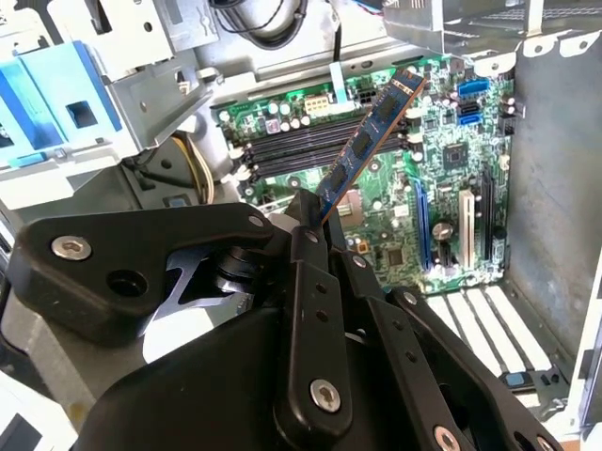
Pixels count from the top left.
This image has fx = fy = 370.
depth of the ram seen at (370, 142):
14 centimetres
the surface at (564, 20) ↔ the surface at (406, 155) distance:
16 centimetres
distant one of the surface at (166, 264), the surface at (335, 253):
the surface at (335, 253)
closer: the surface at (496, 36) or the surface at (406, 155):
the surface at (496, 36)
